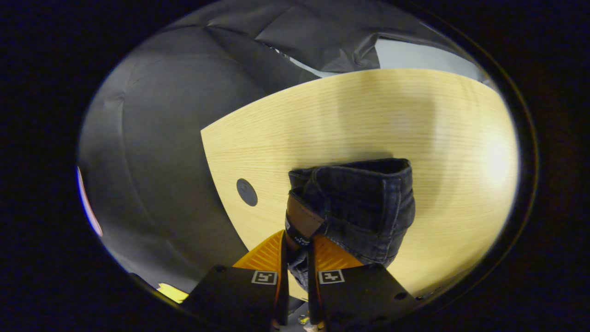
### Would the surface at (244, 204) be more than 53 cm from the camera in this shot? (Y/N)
N

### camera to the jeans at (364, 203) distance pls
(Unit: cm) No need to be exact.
9

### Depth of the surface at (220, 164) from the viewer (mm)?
262

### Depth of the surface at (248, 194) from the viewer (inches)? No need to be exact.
9

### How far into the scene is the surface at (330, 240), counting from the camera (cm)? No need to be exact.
11

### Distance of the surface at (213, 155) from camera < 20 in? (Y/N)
Y

